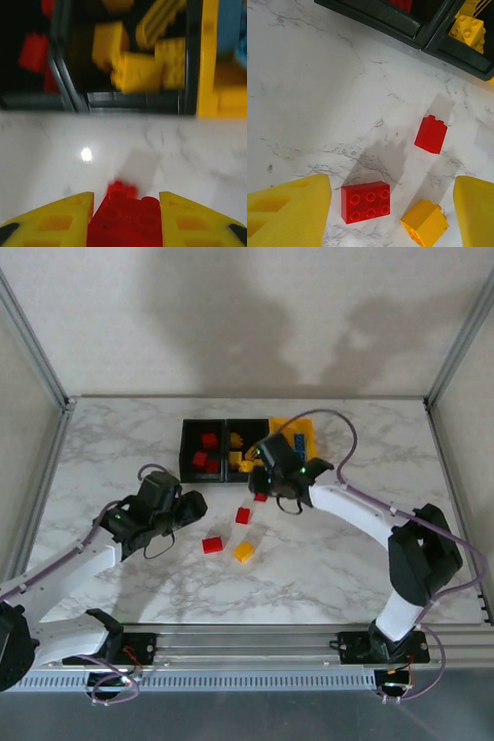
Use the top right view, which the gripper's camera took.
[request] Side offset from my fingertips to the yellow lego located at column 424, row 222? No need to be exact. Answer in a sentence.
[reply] The left-right offset of the yellow lego located at column 424, row 222 with respect to the end effector is 4cm to the right.
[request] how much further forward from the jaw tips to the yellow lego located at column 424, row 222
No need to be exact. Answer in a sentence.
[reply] In the gripper's forward direction, the gap from the tips to the yellow lego located at column 424, row 222 measures 7cm.
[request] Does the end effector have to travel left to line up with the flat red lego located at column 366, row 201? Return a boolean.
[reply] true
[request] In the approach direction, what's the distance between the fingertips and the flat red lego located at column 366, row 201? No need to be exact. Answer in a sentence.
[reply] Along the gripper's pointing direction, the flat red lego located at column 366, row 201 lies ahead of the fingertips by 7cm.
